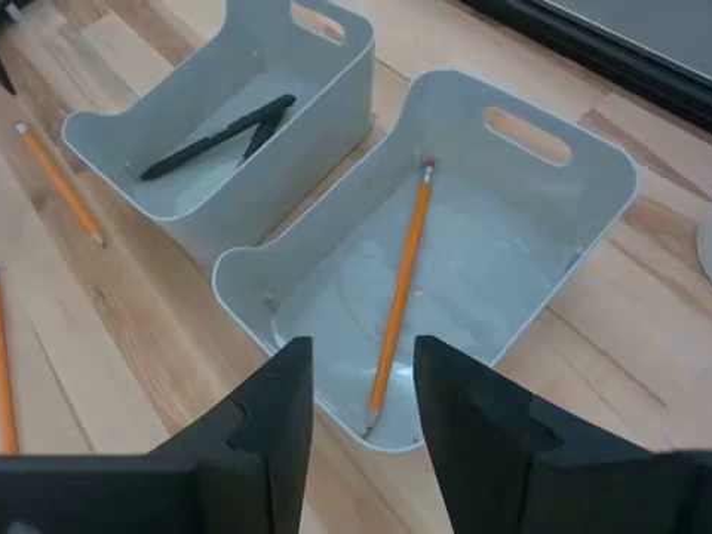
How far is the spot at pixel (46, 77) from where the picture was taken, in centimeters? Somewhere near 46.3 cm.
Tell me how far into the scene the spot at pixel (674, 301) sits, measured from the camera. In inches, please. Its depth is about 11.7 in.
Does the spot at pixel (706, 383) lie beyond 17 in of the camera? No
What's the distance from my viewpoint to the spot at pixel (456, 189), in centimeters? Approximately 34.5 cm.
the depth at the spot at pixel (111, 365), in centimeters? Estimated at 31.5 cm.
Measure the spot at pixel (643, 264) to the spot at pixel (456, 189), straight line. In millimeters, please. Just about 124 mm.
